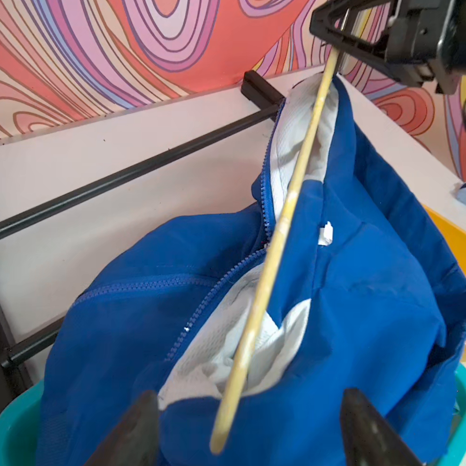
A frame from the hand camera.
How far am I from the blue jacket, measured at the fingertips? about 116 millimeters
